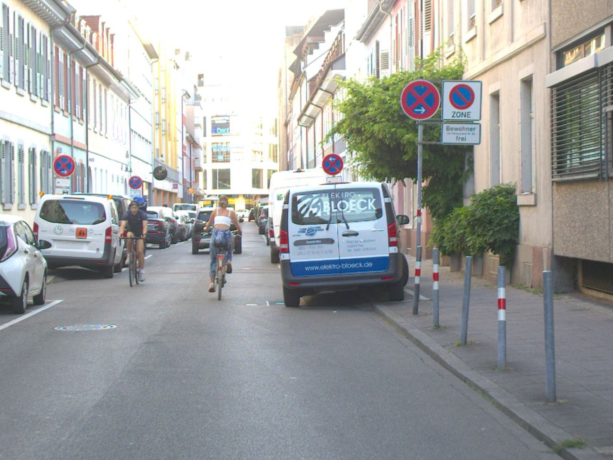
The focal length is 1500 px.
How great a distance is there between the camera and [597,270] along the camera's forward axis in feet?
73.4

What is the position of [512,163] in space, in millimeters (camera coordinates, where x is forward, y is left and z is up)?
(28602, -3906, 1257)

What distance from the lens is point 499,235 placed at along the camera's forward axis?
25.9 metres

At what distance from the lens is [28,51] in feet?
146

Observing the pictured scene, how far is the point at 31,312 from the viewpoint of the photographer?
70.7 feet

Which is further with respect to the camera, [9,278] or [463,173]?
[463,173]

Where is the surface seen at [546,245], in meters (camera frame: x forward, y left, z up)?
(24.17, -3.84, -0.25)

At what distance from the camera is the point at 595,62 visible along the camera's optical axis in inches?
788

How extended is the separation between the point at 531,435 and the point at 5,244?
13404 mm

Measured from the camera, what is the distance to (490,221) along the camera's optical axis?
26.0 metres

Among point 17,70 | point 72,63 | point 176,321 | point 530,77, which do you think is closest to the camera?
point 176,321

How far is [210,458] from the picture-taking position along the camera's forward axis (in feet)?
29.1

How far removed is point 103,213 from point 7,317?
1350cm

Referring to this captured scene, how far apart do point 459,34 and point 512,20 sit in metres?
7.60

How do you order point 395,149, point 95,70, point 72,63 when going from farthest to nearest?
point 95,70
point 72,63
point 395,149

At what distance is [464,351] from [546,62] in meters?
10.2

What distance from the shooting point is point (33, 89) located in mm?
45359

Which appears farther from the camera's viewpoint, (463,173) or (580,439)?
(463,173)

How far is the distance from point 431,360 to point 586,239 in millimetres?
6982

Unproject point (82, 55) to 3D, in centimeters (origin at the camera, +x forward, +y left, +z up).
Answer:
(5790, 867, 670)

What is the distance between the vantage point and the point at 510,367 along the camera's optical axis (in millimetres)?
13444

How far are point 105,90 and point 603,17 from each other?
4804 centimetres

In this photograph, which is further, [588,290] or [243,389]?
[588,290]
